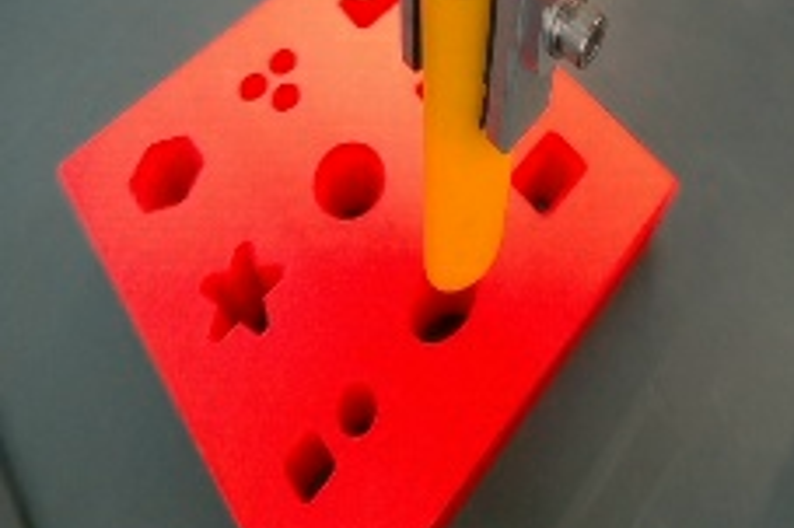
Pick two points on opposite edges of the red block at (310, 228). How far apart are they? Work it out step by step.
Actual size ≈ 23.0 cm
Edges: (164, 82), (510, 428)
Size in pixels = √((510 − 164)² + (428 − 82)²) = 489 px
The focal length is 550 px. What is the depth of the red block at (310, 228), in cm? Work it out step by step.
Distance from the camera = focal length × actual size ÷ size in pixels = 550 × 23.0 ÷ 489 = 25.9 cm
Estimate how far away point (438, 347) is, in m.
0.242
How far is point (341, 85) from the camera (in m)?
0.303
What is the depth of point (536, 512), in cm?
26.0
